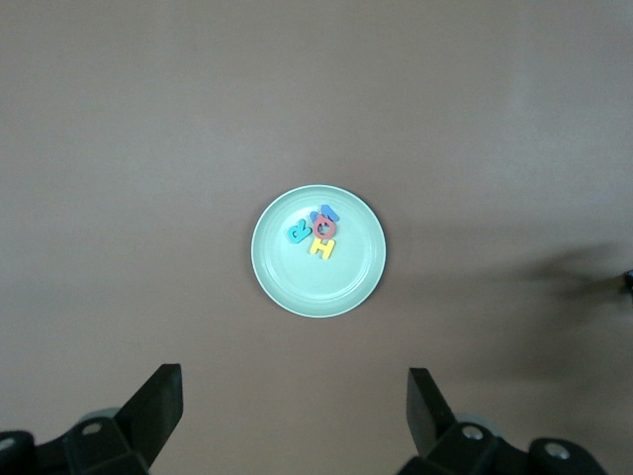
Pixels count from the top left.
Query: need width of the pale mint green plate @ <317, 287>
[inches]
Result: 8 inches
